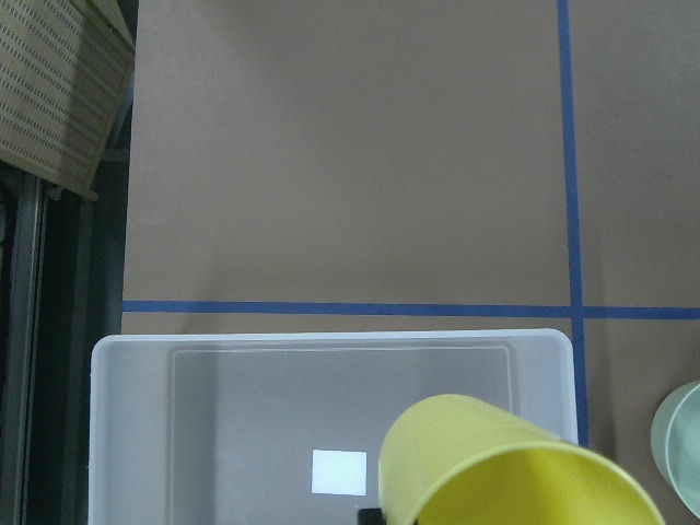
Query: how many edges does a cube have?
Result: a cube has 12 edges.
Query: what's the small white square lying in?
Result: the pale plastic tray
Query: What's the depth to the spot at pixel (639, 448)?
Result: 418 mm.
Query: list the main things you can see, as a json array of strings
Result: ["yellow cup", "white plastic tray", "white square", "pale green cup", "blue tape lines", "cream perforated panel"]
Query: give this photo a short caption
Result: yellow cup over a white tray
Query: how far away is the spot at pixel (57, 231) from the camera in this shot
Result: 1328 mm.
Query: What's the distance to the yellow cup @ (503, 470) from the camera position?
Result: 212 mm.
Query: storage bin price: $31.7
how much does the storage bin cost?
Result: $31.7
